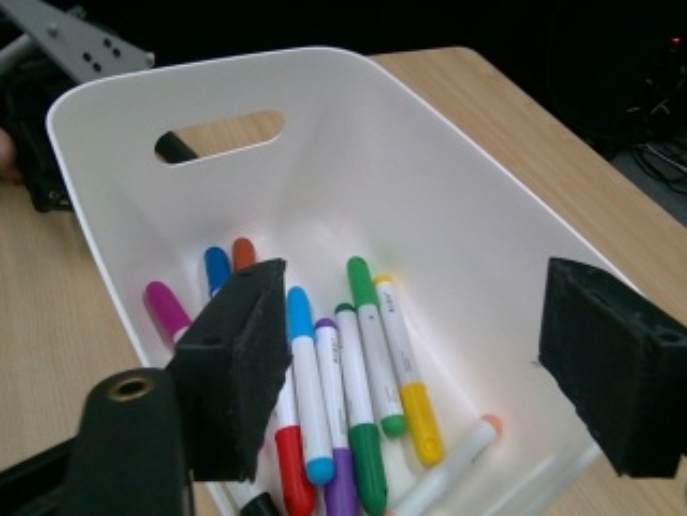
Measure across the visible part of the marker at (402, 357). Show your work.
Actual size ≈ 13.3 cm
Edges: (379, 276), (434, 463)
Size in the image = √((434 - 379)² + (463 - 276)²) = 195 px
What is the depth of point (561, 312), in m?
0.092
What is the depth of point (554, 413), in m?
0.253
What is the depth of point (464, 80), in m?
0.602
